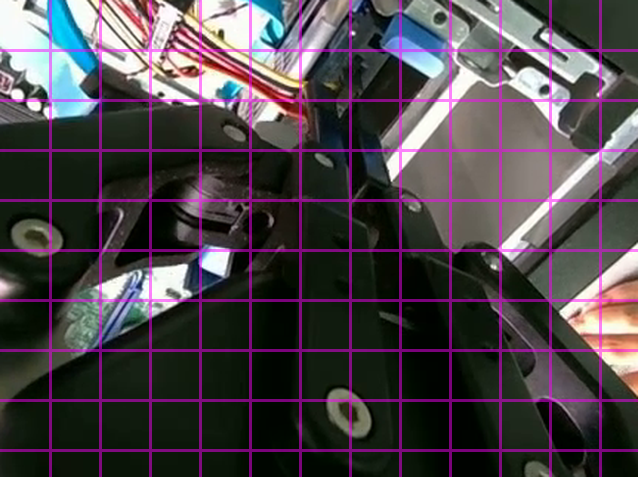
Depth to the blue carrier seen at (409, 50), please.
15.1 cm
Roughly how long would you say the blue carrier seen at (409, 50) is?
1.7 cm
